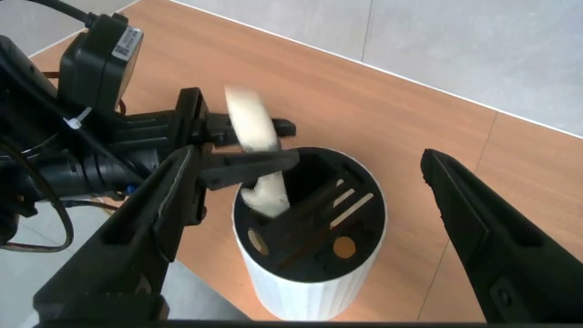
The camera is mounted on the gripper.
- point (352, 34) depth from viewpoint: 65.7 cm
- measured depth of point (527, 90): 53.3 cm
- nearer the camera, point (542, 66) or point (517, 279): point (517, 279)
